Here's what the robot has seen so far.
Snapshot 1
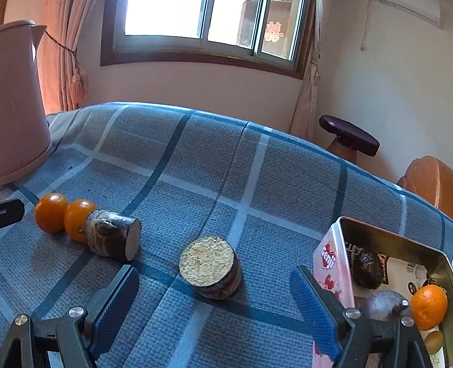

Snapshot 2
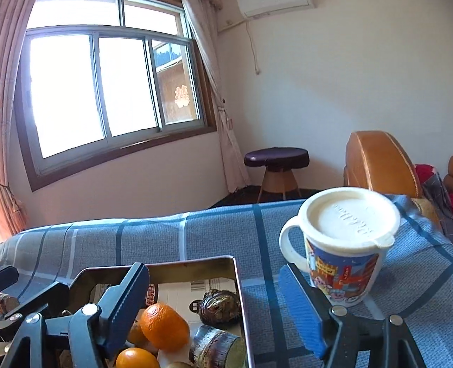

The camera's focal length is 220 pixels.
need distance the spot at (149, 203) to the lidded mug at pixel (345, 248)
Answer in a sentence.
The spot at (149, 203) and the lidded mug at pixel (345, 248) are 1.609 metres apart.
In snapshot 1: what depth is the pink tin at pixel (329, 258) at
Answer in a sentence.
The z-distance from the camera to the pink tin at pixel (329, 258) is 0.151 metres.
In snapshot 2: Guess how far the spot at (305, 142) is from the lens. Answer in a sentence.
Looking through the camera, the spot at (305, 142) is about 2.198 metres away.
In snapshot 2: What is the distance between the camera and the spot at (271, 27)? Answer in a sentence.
The distance between the lens and the spot at (271, 27) is 1.893 metres.
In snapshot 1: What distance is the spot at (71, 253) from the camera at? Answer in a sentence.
The spot at (71, 253) has a depth from the camera of 0.141 metres.
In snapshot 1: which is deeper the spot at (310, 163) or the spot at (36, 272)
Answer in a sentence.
Of the spot at (310, 163) and the spot at (36, 272), the more remote from the camera is the spot at (310, 163).
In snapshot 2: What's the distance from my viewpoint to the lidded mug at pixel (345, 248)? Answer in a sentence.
Looking through the camera, the lidded mug at pixel (345, 248) is about 0.139 metres away.
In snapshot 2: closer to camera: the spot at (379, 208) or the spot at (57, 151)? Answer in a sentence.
Weighing the spot at (379, 208) against the spot at (57, 151) for camera distance, the nearer is the spot at (379, 208).
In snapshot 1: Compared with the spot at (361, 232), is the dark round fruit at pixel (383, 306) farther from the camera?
No
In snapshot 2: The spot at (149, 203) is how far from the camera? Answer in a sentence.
The depth of the spot at (149, 203) is 1.592 metres.
